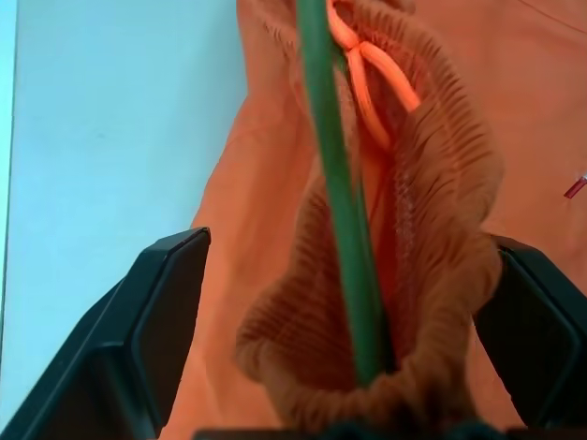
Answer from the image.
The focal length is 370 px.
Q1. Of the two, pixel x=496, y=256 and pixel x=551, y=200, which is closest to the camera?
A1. Pixel x=496, y=256

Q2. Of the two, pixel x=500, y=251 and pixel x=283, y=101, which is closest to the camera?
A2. Pixel x=500, y=251

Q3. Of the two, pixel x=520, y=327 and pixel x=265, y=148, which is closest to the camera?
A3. Pixel x=520, y=327

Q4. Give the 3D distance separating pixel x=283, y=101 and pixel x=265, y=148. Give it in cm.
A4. About 2.4 cm

